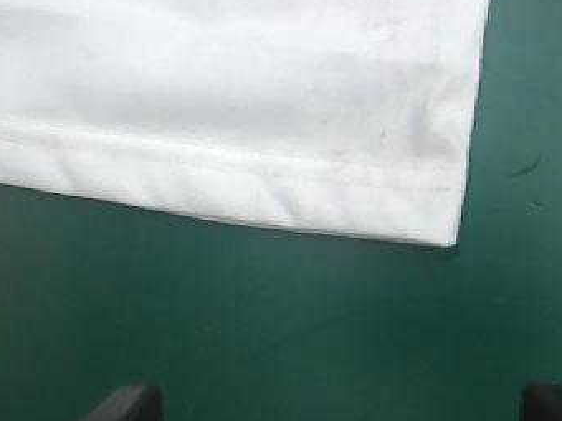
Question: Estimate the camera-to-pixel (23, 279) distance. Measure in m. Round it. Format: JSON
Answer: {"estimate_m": 0.26}

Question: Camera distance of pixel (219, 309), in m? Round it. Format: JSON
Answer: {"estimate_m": 0.24}

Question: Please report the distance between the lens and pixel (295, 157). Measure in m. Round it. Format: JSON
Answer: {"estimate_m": 0.24}

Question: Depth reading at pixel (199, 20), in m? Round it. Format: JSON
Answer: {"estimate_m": 0.24}

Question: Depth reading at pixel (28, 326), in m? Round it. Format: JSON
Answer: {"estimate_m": 0.26}

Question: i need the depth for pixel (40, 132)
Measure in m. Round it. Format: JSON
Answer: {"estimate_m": 0.25}

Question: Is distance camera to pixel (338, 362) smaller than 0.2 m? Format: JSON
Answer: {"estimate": false}

